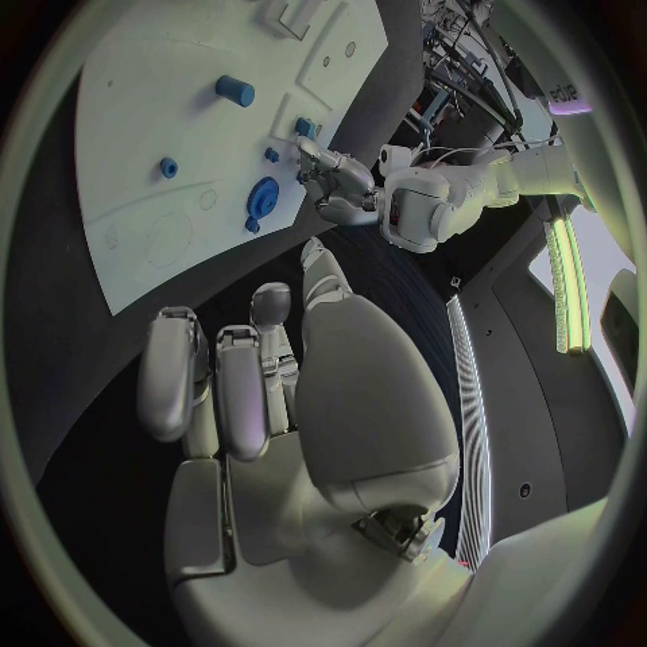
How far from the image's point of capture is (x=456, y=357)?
1793mm

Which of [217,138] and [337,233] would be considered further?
[337,233]

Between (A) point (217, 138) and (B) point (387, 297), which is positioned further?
(B) point (387, 297)

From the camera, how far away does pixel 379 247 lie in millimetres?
1983

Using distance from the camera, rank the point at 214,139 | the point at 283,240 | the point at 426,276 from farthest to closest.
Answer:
the point at 426,276 → the point at 283,240 → the point at 214,139

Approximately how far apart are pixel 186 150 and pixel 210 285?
219mm

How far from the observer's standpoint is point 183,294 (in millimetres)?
248

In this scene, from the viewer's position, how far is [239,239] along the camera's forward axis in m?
0.29

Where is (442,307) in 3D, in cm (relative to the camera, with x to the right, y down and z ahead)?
(190.7, -18.8, 238.6)

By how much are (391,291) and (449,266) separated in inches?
71.03

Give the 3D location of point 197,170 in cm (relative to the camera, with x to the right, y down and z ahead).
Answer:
(-12.1, -12.3, 13.4)

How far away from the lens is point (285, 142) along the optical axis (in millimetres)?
214

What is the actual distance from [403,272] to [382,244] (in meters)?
0.38

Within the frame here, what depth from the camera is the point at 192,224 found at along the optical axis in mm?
180

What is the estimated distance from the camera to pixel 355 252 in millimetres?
1607

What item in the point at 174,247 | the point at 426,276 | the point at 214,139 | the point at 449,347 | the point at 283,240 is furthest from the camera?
the point at 426,276

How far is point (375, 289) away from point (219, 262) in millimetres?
1411

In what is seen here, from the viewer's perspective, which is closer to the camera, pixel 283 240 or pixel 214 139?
pixel 214 139

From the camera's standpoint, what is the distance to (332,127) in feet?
0.85

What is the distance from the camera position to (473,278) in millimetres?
2408

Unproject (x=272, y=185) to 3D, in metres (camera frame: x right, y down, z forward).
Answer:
(-0.070, -0.173, 0.249)

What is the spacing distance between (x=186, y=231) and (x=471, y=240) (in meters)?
3.56

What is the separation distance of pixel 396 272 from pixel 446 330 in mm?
992
